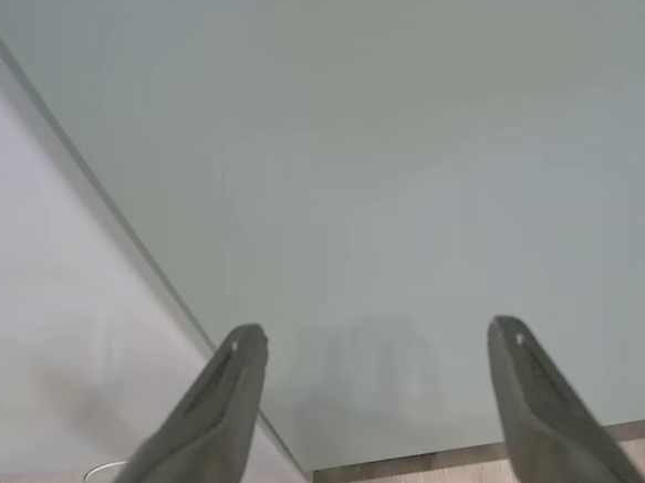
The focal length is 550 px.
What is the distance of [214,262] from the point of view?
0.25m

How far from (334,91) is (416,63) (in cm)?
3.0

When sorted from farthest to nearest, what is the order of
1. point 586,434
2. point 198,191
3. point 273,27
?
1. point 198,191
2. point 273,27
3. point 586,434

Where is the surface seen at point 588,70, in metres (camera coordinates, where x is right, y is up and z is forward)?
(0.094, 0.061, 0.187)

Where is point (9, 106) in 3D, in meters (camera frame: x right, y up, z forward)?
(-0.110, 0.047, 0.203)

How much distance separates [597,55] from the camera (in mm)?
183

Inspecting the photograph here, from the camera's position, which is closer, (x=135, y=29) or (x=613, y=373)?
(x=135, y=29)

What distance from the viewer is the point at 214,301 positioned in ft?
0.90

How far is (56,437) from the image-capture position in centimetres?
37.3

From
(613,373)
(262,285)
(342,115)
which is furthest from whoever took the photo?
(613,373)

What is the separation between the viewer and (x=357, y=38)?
18.1cm

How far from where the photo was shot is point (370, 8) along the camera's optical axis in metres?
0.17

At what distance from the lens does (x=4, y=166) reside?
0.721ft

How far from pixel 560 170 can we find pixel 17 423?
0.36 meters

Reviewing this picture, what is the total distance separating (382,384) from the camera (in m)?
0.33

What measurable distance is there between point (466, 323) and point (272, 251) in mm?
114

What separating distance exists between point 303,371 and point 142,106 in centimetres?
17.9

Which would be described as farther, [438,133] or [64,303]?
[64,303]

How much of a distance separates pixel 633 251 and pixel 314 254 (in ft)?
0.51

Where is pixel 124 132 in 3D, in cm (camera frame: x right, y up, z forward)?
(-7.2, 4.0, 20.7)

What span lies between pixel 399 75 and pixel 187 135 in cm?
8.1

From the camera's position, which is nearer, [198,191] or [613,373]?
[198,191]

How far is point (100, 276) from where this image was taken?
0.26 meters
